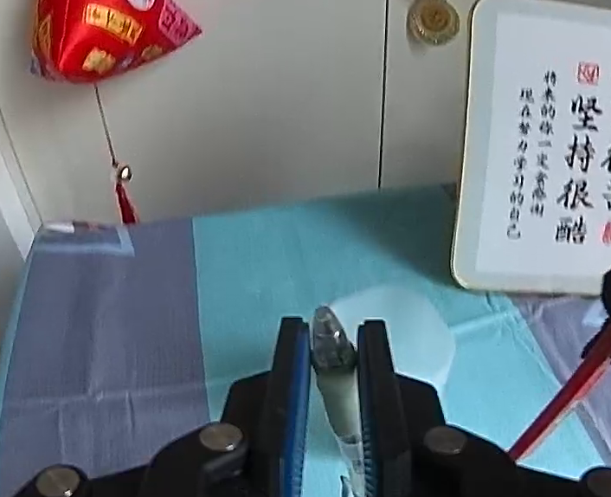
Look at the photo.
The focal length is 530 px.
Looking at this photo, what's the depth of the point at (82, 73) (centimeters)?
Looks like 45.2 cm.
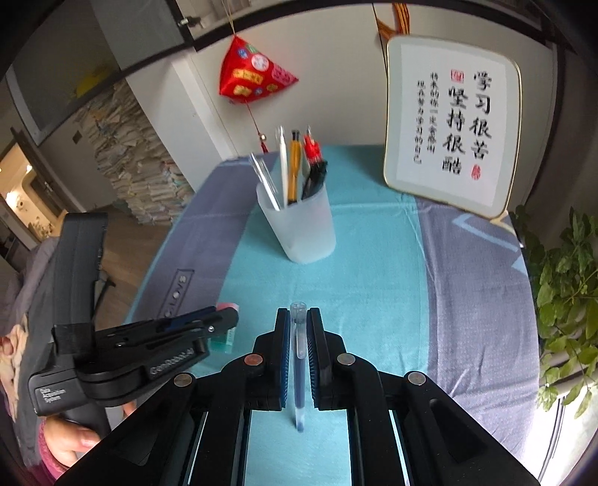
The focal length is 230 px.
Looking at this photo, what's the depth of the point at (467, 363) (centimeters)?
Looks like 16.0 cm.
